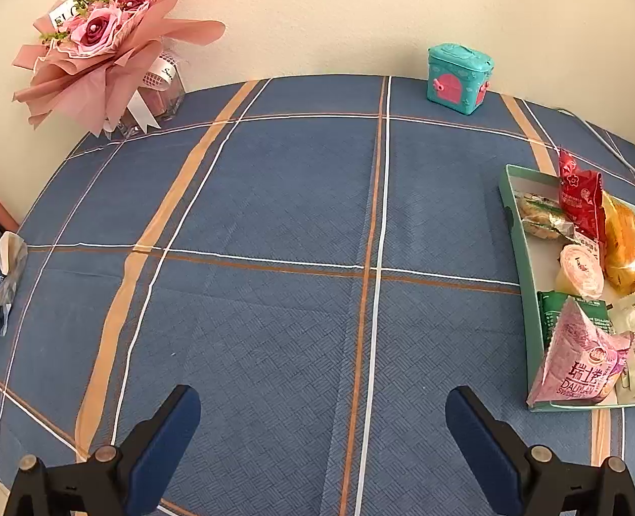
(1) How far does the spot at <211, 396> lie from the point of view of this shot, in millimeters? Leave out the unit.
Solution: 201
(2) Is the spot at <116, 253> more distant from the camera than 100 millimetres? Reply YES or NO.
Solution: YES
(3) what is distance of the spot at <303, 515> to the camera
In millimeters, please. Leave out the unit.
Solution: 147
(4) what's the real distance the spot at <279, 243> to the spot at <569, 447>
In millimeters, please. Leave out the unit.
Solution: 300
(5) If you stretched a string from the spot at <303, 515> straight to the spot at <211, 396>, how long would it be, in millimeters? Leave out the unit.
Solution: 108
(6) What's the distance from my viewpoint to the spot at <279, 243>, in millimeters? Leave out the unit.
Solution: 272
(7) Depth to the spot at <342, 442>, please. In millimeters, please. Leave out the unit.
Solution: 175
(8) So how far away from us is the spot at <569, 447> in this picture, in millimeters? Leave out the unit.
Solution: 142
